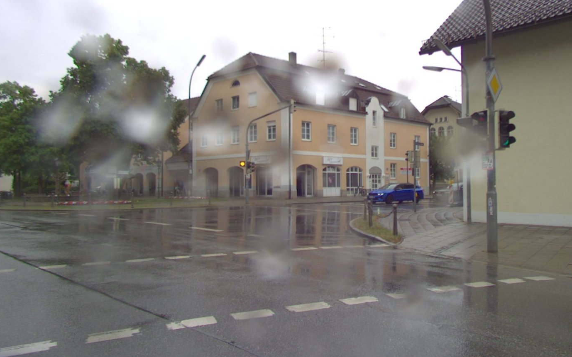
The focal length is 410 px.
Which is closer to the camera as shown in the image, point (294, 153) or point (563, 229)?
point (563, 229)

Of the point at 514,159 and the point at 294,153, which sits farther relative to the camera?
the point at 294,153

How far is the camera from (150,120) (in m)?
35.0

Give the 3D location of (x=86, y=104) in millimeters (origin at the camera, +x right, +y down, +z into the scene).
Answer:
(-15430, -5620, 32981)

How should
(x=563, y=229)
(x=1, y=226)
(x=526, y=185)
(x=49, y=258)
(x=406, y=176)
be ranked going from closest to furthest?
1. (x=49, y=258)
2. (x=563, y=229)
3. (x=526, y=185)
4. (x=1, y=226)
5. (x=406, y=176)

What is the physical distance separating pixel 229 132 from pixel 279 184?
7.81 metres

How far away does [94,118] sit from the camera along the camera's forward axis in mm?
31326

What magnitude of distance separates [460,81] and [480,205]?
13.9ft

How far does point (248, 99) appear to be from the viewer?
37.5m

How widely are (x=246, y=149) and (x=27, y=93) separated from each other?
123 ft

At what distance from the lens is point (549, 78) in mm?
12208

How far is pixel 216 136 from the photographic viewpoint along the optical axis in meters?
40.4

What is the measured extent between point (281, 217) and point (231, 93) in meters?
12.6

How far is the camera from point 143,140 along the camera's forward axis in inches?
1358

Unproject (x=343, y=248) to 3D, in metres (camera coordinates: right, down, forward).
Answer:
(5.39, 6.38, 38.48)

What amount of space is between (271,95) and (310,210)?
10294 millimetres

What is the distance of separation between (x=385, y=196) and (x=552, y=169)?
16.0 meters

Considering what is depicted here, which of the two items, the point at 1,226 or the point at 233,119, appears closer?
the point at 1,226

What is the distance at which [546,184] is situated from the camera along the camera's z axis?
12.3 metres

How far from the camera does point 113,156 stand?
34601 millimetres

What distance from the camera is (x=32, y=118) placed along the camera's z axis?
156 ft

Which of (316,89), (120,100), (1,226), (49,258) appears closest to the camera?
(49,258)

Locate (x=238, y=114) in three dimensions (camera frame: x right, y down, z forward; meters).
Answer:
(-4.25, -5.68, 38.18)
